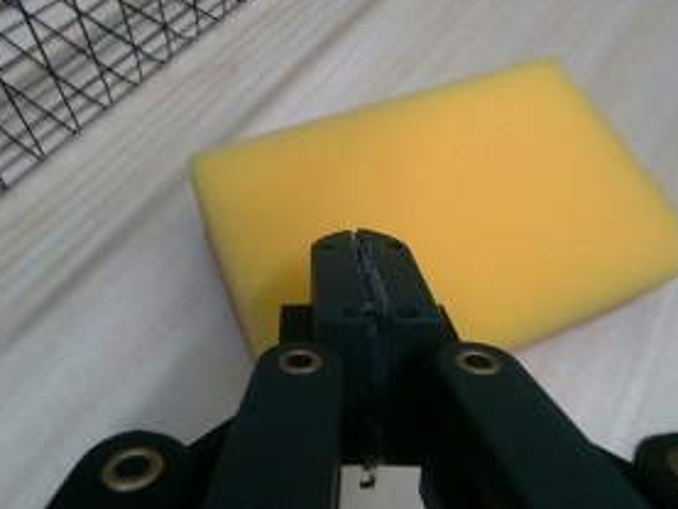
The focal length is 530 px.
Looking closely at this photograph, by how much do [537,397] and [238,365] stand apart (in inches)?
3.43

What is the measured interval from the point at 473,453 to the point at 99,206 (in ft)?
0.420

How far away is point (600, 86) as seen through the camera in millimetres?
194

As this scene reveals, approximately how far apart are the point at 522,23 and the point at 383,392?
0.581 feet

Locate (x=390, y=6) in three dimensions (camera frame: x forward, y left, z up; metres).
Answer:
(0.199, -0.019, 0.094)

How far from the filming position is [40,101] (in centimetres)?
16.2

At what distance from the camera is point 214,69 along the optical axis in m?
0.176

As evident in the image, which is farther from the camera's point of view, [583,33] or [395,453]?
[583,33]

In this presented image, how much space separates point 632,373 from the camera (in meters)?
0.149

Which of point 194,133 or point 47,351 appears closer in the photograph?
point 47,351

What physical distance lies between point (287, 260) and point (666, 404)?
0.111 m

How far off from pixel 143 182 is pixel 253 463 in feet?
0.397

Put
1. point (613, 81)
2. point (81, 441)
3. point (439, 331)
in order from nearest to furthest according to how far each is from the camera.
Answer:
point (439, 331), point (81, 441), point (613, 81)

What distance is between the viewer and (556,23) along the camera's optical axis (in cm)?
20.6

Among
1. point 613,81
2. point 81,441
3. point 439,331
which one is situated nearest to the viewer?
point 439,331

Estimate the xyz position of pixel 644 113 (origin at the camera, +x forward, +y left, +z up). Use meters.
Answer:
(0.191, -0.107, 0.050)

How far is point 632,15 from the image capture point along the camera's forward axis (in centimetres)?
21.3

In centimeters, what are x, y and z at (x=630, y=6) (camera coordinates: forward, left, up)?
(21.5, -11.6, 9.9)

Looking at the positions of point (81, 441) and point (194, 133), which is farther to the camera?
point (194, 133)

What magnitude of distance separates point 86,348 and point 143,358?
15mm

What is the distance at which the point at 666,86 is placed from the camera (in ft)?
0.649

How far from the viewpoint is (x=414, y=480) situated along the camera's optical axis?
0.117m

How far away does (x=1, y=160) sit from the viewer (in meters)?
0.152
